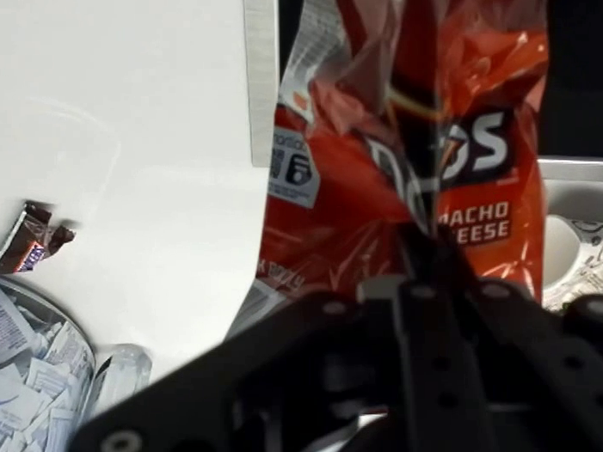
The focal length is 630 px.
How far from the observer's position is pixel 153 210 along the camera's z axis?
0.45 metres

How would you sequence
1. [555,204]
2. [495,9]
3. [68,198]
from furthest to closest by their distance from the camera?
[68,198] → [555,204] → [495,9]

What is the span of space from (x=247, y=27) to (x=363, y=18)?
0.666 ft

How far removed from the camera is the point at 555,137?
1.232ft

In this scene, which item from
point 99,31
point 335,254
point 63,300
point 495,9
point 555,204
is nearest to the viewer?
point 495,9

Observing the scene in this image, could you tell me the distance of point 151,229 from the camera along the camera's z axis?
0.46 metres

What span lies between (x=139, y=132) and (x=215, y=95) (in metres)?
0.06

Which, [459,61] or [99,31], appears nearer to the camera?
[459,61]

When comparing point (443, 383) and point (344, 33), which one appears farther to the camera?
point (344, 33)

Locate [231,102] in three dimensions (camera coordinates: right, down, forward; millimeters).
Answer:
(-42, -74, 374)

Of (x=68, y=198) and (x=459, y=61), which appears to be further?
(x=68, y=198)

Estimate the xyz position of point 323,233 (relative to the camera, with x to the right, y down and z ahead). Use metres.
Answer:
(0.006, 0.002, 0.165)

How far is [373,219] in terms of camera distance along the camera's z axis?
0.16 metres

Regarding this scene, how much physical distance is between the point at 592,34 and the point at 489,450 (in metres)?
0.31

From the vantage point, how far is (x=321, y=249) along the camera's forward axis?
165mm

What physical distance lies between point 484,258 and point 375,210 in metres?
0.03

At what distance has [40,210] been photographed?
448 mm

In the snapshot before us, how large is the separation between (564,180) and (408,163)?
0.29m

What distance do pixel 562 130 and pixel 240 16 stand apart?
7.82 inches

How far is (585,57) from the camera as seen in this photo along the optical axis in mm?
337

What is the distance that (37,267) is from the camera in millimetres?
496

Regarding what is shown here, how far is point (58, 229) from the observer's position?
0.46m

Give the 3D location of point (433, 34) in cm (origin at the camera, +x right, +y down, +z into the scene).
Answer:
(2.9, -4.2, 13.7)
